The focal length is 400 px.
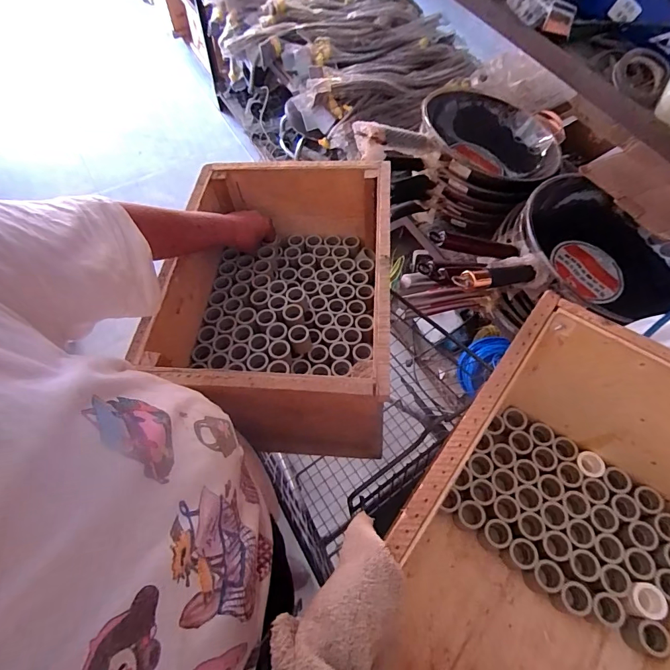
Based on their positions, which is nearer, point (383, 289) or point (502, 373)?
point (502, 373)

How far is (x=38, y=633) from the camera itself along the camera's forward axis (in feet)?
0.556

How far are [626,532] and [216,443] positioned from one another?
498 mm

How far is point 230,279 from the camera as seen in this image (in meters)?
0.684

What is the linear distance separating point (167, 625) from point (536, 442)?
0.482m

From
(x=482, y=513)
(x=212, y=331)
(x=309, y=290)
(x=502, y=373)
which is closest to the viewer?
(x=502, y=373)

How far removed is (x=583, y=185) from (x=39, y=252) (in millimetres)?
919

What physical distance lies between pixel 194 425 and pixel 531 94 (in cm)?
133.5

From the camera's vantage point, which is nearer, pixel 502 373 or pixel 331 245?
pixel 502 373

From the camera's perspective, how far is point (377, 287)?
1.649 feet

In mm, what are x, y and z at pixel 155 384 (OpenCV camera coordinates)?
(-161, 45, 357)

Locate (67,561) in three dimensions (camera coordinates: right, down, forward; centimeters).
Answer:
(-12.6, 10.7, 18.8)

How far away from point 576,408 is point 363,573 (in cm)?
35.7

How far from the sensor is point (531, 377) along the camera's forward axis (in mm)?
503

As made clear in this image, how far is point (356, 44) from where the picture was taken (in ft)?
4.504

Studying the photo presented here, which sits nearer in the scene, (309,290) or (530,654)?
(530,654)

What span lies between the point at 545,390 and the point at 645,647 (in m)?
0.288

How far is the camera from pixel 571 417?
51.3 cm

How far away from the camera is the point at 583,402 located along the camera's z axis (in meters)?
0.473

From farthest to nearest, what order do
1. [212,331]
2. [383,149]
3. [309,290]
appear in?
[383,149], [309,290], [212,331]

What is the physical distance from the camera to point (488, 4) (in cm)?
63.4

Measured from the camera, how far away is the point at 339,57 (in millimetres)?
1336

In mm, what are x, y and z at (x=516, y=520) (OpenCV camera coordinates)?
(222, 228, 490)
